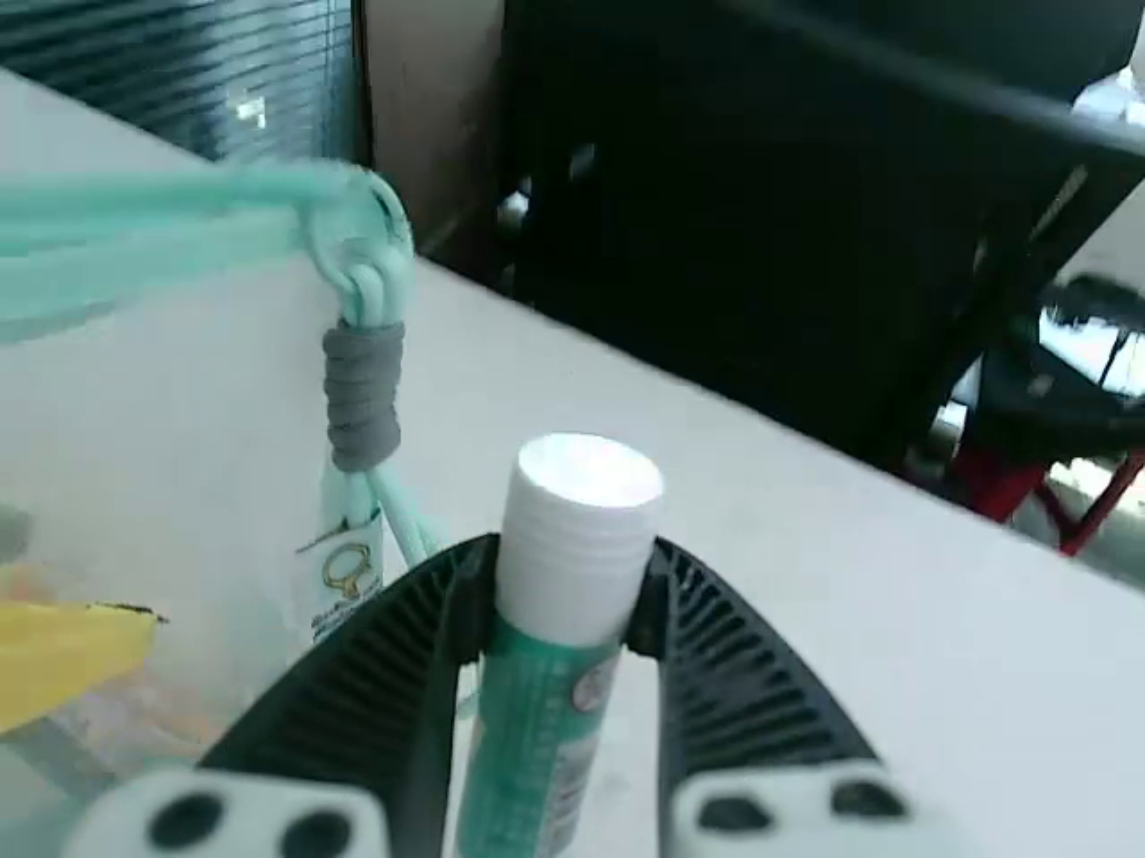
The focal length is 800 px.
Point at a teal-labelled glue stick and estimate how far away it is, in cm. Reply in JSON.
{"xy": [582, 508], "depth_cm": 11.4}
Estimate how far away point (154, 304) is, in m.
0.451
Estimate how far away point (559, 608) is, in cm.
12.0
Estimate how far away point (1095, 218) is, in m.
0.532
